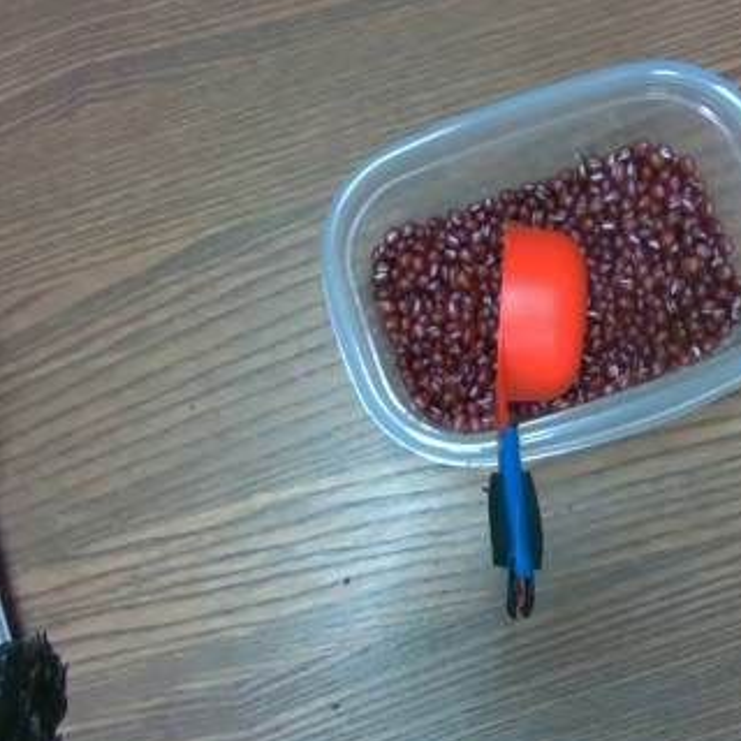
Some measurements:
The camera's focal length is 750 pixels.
In the wrist camera view, aligning the jaws with the orange scoop seen at 543,288 takes a move of 3.4cm right and 0.4cm up.
Relative to where the gripper currently aims, the bowl seen at 501,147 lies 2.2cm right and 4.4cm up.
The along-axis distance from the fingertips to the bowl seen at 501,147 works out to 21.4cm.
Along where the gripper points, the separation between its tips and the orange scoop seen at 543,288 is 17.3cm.
